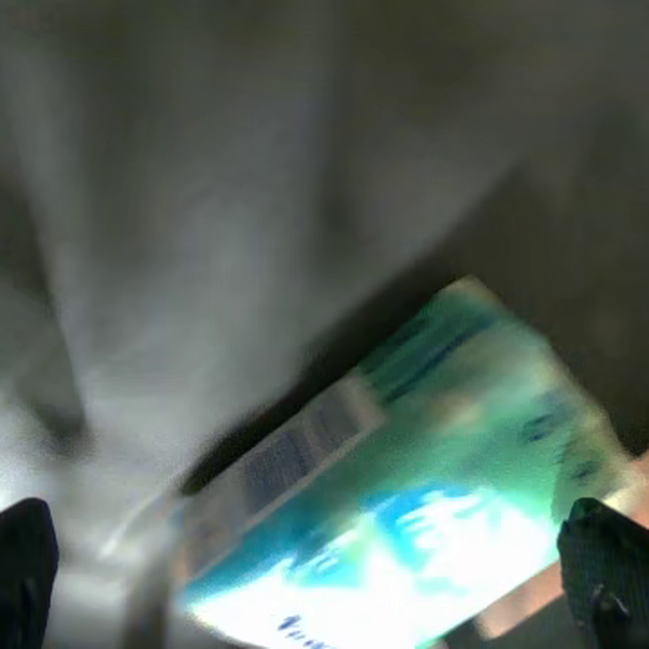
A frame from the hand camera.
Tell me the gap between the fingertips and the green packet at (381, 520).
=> approx. 1.4cm
